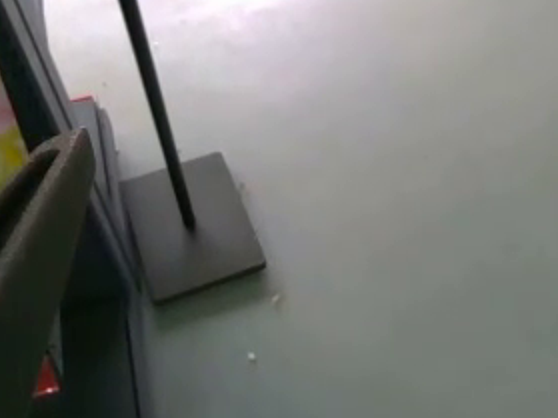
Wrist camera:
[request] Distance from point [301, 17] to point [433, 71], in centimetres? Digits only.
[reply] 36.3
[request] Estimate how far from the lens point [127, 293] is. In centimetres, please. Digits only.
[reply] 108.9
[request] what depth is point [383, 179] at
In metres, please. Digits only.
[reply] 1.370
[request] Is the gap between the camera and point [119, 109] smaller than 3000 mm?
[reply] Yes
